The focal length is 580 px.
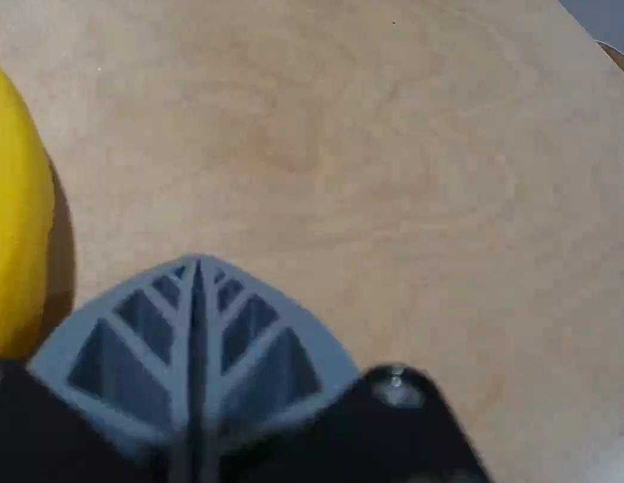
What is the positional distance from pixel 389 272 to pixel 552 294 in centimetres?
4.8

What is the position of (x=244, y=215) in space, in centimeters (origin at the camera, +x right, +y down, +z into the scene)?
(-1.5, -0.5, 13.7)

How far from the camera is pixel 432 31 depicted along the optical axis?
0.748 ft

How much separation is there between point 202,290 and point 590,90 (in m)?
0.21

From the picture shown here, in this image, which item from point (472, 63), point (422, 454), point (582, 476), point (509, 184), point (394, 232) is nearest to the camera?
point (422, 454)

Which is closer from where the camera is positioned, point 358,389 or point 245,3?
point 358,389

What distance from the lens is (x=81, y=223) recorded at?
117mm

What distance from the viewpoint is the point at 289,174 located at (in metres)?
0.15

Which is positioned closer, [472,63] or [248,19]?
[248,19]

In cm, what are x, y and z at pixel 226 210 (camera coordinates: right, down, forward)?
(-1.9, -0.6, 13.6)

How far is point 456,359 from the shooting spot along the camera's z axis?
0.14 meters

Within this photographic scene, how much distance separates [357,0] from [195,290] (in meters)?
0.17

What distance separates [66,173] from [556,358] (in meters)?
0.12

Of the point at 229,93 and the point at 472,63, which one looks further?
the point at 472,63

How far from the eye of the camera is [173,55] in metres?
0.16

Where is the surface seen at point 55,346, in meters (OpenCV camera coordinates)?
(-0.035, 0.016, 0.080)

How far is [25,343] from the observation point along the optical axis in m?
0.09

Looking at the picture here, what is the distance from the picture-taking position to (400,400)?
0.257 ft

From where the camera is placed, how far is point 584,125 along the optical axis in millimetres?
227

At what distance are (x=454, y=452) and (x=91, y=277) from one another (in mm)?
72

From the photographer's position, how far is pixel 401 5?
0.765 feet

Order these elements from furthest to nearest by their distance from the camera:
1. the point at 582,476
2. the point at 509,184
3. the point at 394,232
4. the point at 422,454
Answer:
the point at 509,184 > the point at 394,232 > the point at 582,476 > the point at 422,454

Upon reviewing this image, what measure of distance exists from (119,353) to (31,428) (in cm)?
2.0
